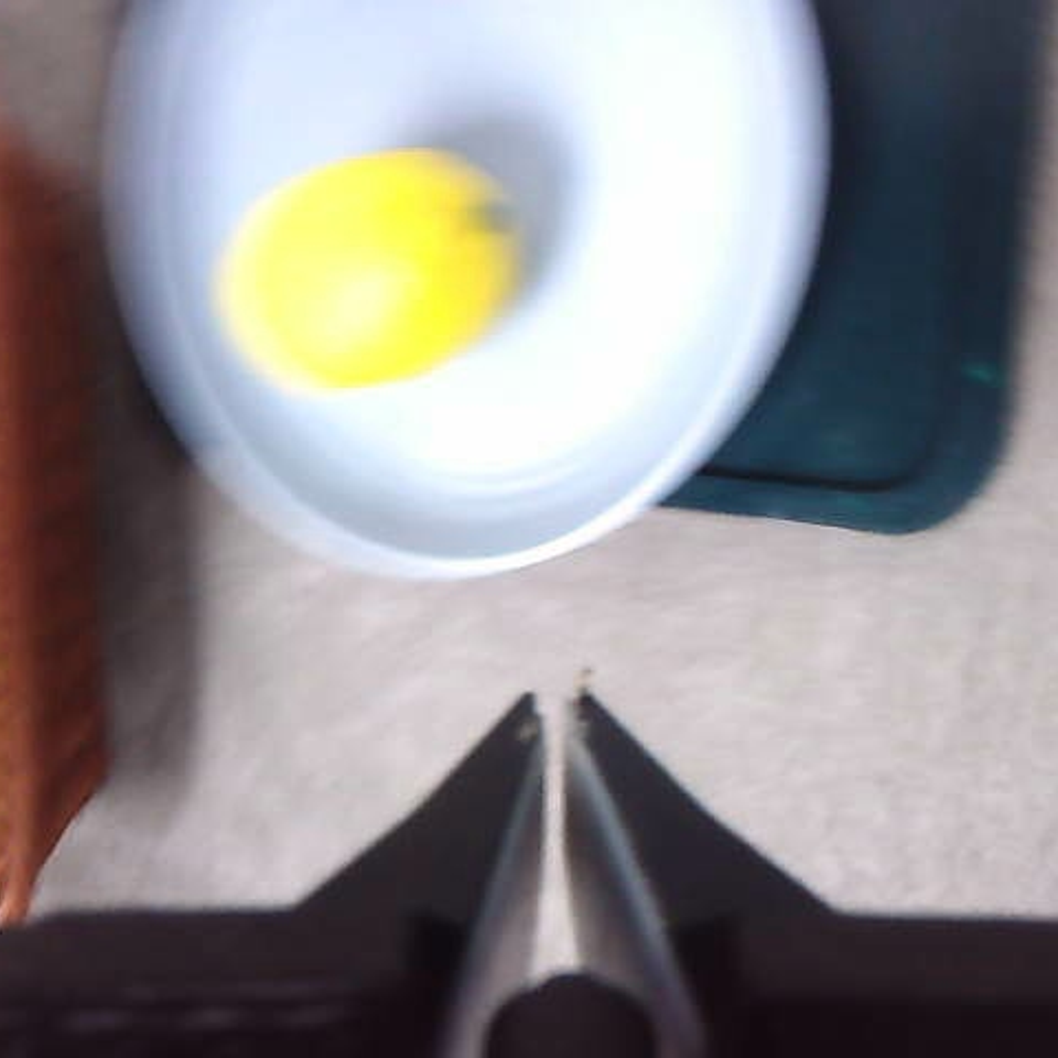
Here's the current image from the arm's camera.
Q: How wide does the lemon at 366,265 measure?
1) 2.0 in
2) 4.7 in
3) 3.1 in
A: 1
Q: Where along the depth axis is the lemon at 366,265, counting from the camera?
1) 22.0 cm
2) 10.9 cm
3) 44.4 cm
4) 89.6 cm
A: 1
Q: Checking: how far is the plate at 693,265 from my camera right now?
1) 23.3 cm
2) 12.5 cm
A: 1
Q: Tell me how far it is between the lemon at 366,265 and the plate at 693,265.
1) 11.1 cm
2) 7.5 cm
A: 2
